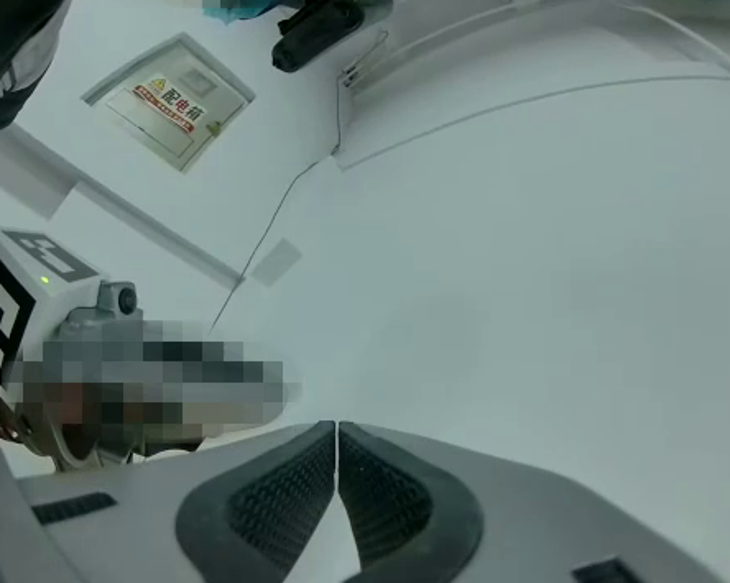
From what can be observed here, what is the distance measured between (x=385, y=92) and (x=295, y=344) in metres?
1.625

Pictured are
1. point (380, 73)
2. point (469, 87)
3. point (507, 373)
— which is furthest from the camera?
point (380, 73)

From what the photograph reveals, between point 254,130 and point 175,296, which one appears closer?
point 175,296

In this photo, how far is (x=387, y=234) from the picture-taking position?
70.5 cm

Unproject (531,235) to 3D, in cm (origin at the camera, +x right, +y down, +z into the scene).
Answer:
(33.7, -11.2, 45.6)

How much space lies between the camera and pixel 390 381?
18.83 inches

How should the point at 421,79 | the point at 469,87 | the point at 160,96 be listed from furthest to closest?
1. the point at 421,79
2. the point at 469,87
3. the point at 160,96

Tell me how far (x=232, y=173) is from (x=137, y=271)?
0.506m

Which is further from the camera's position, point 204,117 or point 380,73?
point 380,73

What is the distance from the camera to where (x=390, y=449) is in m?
0.081

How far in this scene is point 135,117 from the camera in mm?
551

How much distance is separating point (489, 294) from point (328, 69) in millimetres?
1758

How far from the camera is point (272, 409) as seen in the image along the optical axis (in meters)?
0.131

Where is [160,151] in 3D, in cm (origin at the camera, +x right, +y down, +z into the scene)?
(-69.7, -49.9, 63.5)

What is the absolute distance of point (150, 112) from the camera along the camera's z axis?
59.1 cm

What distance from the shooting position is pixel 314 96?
120.8 cm

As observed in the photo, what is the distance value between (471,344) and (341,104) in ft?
5.404

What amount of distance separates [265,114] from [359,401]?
1231 millimetres

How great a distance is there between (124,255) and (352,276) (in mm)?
727

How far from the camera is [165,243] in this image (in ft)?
2.218

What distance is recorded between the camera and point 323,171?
1.063 metres

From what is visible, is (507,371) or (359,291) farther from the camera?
(359,291)

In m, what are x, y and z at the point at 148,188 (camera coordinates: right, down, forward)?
(-0.679, -0.340, 0.593)
